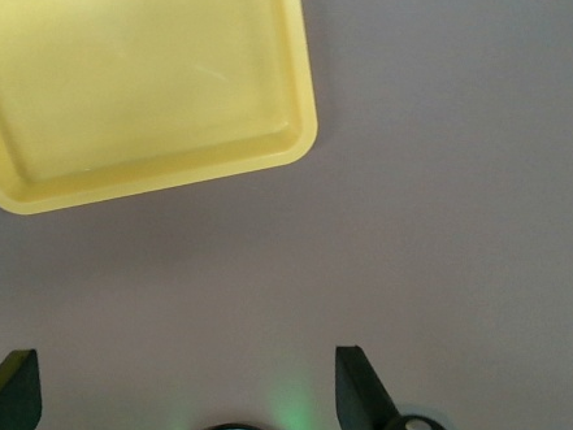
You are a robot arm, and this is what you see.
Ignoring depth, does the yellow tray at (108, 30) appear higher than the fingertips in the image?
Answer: Yes.
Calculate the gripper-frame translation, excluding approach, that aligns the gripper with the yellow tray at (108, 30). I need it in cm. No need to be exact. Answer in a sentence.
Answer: To face the yellow tray head-on, the hand should translate 9cm to the left and 16cm up.
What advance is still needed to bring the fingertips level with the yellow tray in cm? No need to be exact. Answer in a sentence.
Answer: The gripper's remaining advance to be level with the yellow tray is 32cm.
